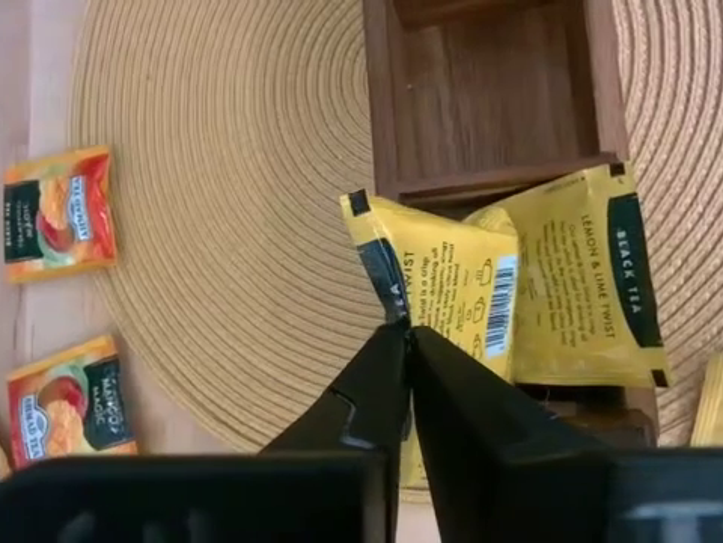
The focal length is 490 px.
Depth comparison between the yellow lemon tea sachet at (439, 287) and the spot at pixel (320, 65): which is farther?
the spot at pixel (320, 65)

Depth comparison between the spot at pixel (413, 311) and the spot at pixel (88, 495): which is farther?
the spot at pixel (413, 311)

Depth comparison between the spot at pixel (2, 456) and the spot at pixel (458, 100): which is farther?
the spot at pixel (2, 456)

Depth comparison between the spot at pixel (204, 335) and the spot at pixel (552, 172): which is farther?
the spot at pixel (204, 335)

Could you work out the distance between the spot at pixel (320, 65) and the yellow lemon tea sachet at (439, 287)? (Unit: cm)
15.0 cm

